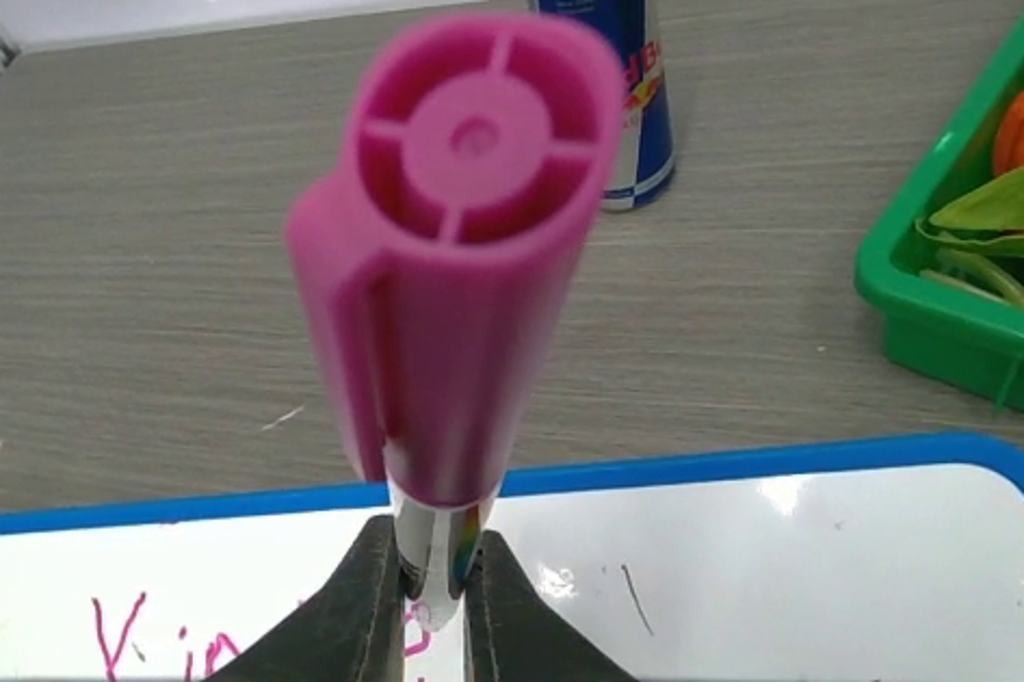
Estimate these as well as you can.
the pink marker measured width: 0.7 in
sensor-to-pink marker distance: 1.7 in
